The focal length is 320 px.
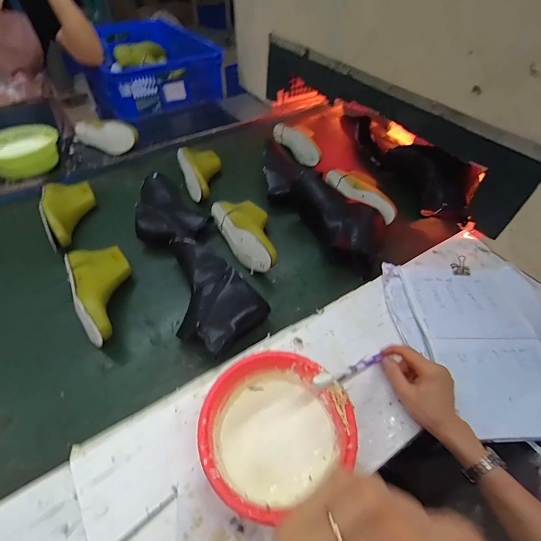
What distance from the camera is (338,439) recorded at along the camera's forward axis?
41.7 centimetres

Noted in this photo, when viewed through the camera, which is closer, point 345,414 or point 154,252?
point 345,414

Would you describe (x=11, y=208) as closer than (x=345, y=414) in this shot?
No

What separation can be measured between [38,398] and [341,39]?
111.6cm

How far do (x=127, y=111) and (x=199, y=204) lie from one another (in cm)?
56.7

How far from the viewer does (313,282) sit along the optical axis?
27.85 inches

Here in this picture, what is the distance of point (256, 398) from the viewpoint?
479 mm

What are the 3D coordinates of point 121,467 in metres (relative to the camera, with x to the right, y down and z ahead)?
(-0.196, 0.260, 0.426)

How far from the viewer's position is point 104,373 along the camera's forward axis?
550 mm

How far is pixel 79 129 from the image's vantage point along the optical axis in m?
0.988

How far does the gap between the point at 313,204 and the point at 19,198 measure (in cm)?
75.6

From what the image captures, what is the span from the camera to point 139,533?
15.19 inches

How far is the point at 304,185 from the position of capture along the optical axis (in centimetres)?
77.5

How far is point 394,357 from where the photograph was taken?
0.514 m

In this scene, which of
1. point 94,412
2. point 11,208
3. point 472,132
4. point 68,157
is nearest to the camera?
point 94,412

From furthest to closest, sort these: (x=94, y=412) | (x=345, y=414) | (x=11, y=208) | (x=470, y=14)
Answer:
1. (x=11, y=208)
2. (x=470, y=14)
3. (x=94, y=412)
4. (x=345, y=414)

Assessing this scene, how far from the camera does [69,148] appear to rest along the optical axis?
3.243ft

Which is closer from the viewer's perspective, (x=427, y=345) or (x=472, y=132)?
(x=427, y=345)

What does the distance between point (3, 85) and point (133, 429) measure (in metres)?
1.116

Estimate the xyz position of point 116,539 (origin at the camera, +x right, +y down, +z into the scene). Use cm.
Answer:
(-18.2, 31.7, 38.2)

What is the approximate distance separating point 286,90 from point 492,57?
0.735 m

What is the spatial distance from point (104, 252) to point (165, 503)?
1.561 ft

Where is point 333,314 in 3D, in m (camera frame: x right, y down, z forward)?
(0.116, 0.081, 0.593)
